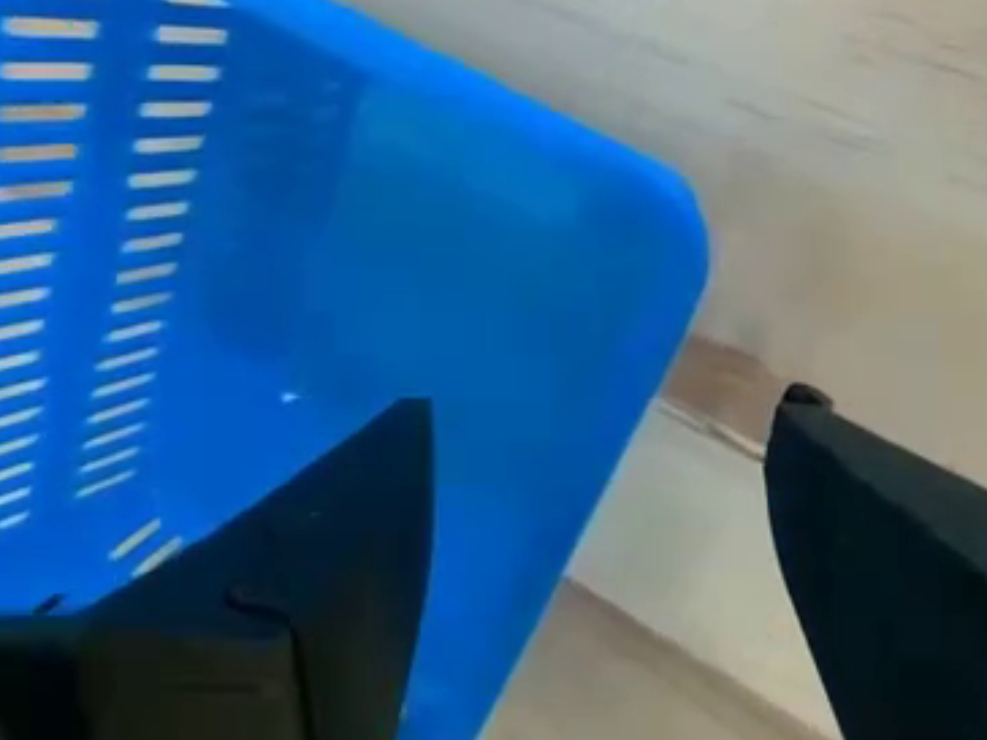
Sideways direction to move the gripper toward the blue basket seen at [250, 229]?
left
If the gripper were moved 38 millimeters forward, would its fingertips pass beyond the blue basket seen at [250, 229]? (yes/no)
no
